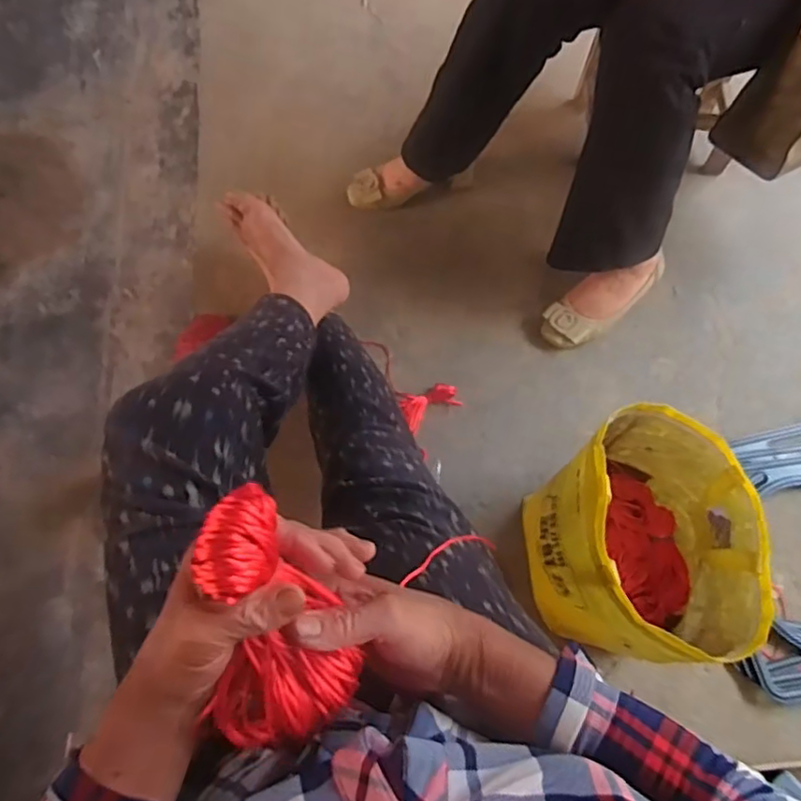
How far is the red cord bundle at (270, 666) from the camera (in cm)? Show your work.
Opposite edges: (259, 484), (277, 745)
Physical size ≈ 14.9 cm
Size in pixels = √((277 - 259)² + (745 - 484)²) = 262 px
Focal length ≈ 630 px
Distance = focal length × physical size / size in pixels = 630 × 14.9 / 262 = 35.8 cm
